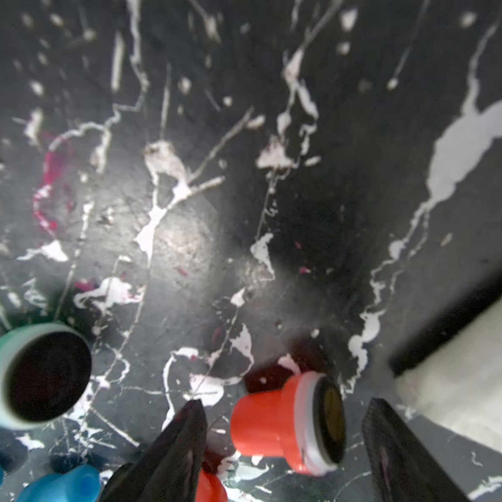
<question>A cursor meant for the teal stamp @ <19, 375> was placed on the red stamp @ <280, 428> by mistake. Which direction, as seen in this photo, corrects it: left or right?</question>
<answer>Left.</answer>
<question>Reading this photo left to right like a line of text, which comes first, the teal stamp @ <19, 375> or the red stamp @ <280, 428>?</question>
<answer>The teal stamp.</answer>
